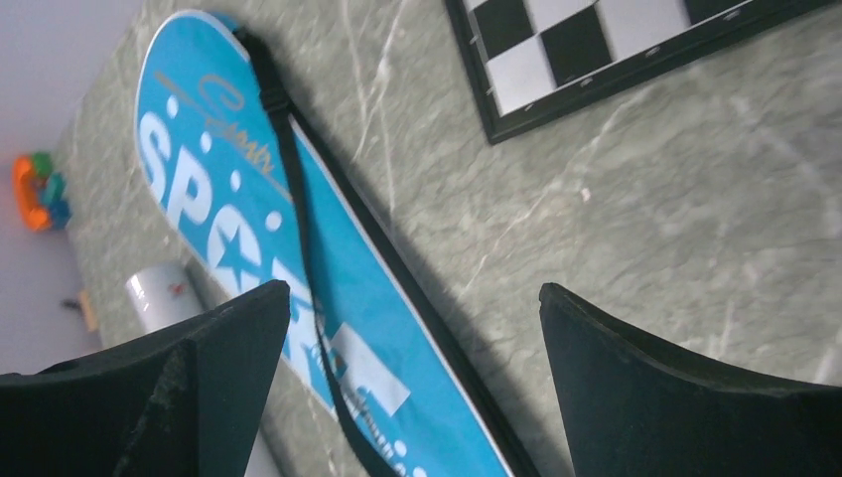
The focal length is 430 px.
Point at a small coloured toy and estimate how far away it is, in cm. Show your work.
Pixel: (39, 183)
Opposite edges: (33, 154), (47, 228)
Apparent size = √((47 − 33)² + (228 − 154)²) = 75 px
Real size ≈ 13.3 cm
Depth = focal length × real size / apparent size = 430 × 13.3 / 75 = 76.3 cm
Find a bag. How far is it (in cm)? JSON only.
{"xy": [255, 196], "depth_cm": 39.7}
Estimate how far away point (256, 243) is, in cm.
40.5
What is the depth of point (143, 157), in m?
0.51
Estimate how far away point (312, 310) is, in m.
0.37
